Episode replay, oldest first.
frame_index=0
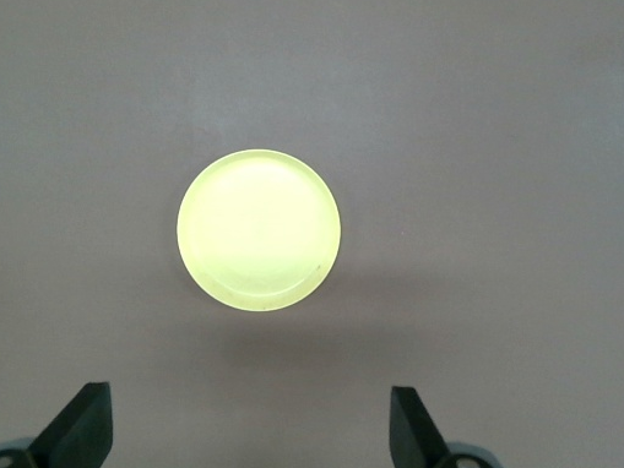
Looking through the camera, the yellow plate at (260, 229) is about 55.4 centimetres away.
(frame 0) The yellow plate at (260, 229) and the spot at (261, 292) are 7.4 centimetres apart.
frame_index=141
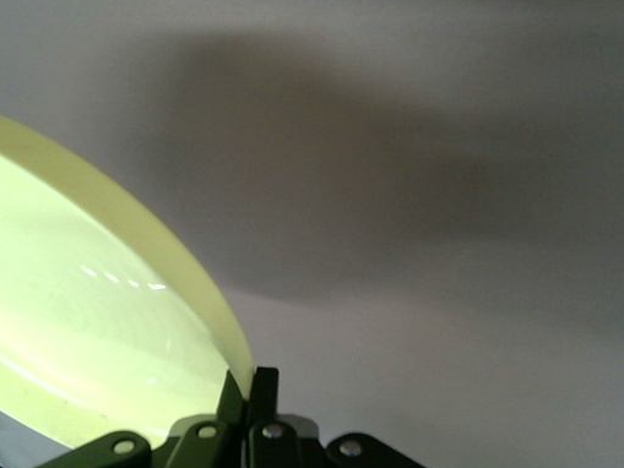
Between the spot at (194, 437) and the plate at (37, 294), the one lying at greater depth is the plate at (37, 294).
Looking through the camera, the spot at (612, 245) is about 24.5 centimetres away.
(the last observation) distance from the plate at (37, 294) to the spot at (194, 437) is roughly 10.5 centimetres
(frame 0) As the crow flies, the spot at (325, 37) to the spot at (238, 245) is 25.9 centimetres.
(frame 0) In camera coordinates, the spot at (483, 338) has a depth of 58.6 centimetres.
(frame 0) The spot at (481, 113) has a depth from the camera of 55.5 centimetres.
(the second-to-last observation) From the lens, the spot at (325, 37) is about 53.5 centimetres away.
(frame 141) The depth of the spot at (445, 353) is 32.4 centimetres.
